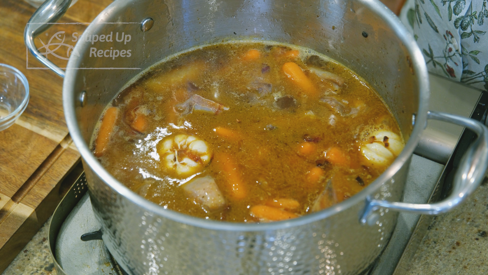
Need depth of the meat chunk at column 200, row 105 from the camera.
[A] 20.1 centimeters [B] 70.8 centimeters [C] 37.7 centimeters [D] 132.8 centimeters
B
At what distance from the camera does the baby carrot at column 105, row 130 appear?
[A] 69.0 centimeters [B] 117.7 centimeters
A
